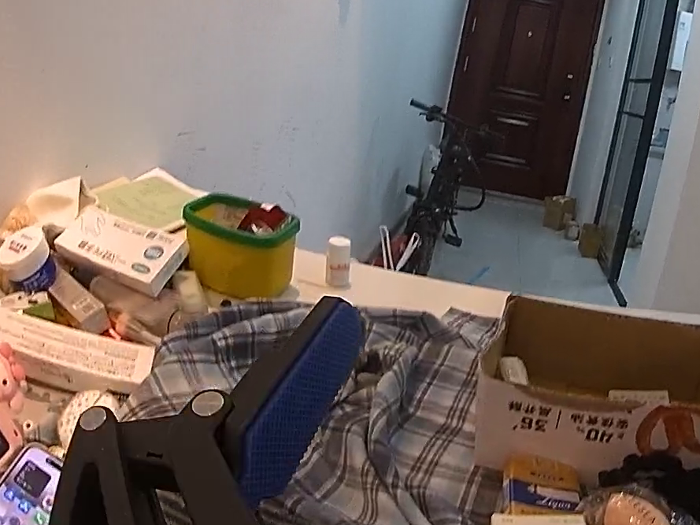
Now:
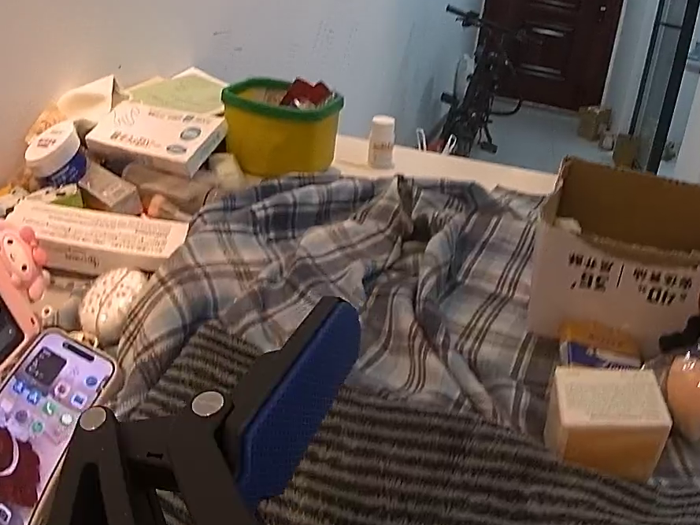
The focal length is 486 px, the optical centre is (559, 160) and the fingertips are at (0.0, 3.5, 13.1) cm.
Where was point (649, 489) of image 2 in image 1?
out of view
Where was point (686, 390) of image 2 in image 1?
out of view
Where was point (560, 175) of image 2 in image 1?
[504, 315]
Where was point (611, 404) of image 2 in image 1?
out of view
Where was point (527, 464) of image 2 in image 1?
out of view
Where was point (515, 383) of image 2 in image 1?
[461, 517]
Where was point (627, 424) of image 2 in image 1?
out of view
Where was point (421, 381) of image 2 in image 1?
[374, 516]
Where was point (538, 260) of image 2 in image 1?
[481, 404]
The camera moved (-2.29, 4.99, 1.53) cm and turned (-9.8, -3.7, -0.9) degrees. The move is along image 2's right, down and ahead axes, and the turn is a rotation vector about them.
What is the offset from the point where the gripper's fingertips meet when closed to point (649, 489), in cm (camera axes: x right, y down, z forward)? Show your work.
Match in image 1: out of view, so can't triangulate
Depth by eye: about 19.1 cm
Right of the camera: about 4.3 cm
Down from the camera: about 15.8 cm
From the fingertips = (right, down, depth) - fingertips = (4.3, 15.8, 19.1) - (0.0, 3.5, 13.1) = (4.3, 12.3, 6.0) cm
Between the fingers? no
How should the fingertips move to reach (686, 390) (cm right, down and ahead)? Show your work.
Match in image 1: out of view, so can't triangulate
Depth by eye: about 25.3 cm
Right of the camera: about 7.4 cm
Down from the camera: about 13.4 cm
From the fingertips = (right, down, depth) - fingertips = (7.4, 13.4, 25.3) - (0.0, 3.5, 13.1) = (7.4, 9.9, 12.2) cm
Between the fingers? no
